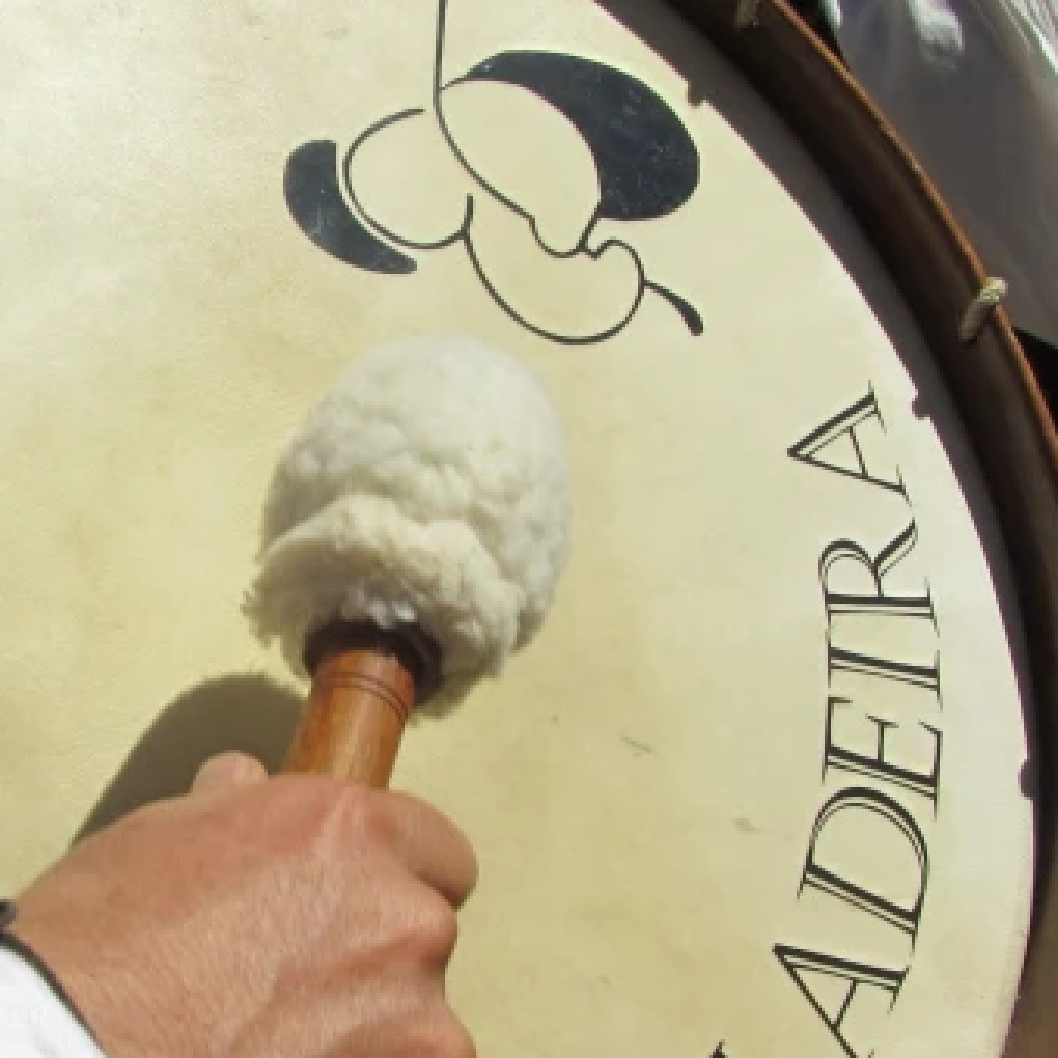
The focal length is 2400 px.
Query: What's the minimum gripper opening that fits around the drum mallet at pixel (x=409, y=543)?
Result: ~0.067 m
Query: please estimate depth for the drum mallet at pixel (x=409, y=543)
Result: ~0.520 m
